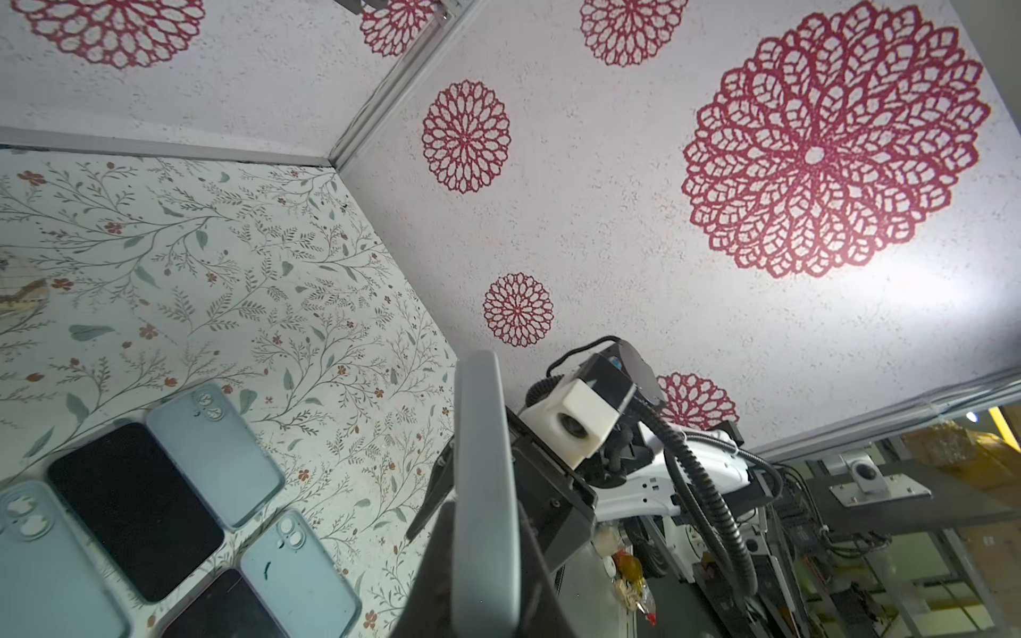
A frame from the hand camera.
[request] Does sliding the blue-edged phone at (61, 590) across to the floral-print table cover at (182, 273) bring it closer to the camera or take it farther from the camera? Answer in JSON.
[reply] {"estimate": "farther"}
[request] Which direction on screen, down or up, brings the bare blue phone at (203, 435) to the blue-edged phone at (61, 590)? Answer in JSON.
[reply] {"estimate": "down"}
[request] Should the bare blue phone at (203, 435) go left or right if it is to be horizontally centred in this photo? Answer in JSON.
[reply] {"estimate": "right"}
